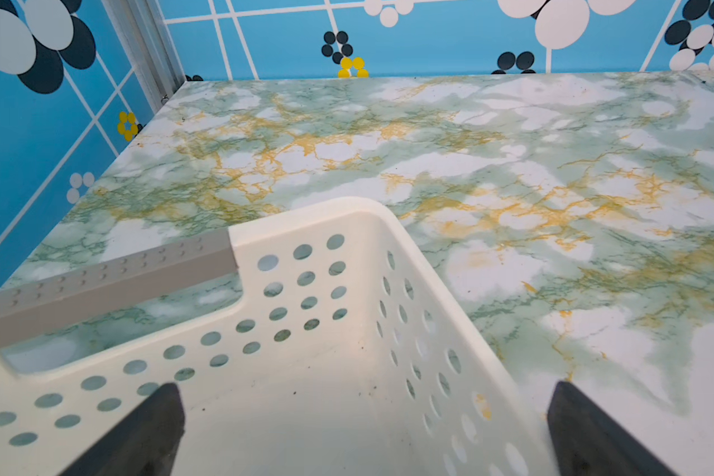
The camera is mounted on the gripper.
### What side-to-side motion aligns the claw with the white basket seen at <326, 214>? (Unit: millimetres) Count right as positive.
-13

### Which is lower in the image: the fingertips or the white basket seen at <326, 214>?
the fingertips

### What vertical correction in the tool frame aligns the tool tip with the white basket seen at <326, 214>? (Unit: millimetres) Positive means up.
7

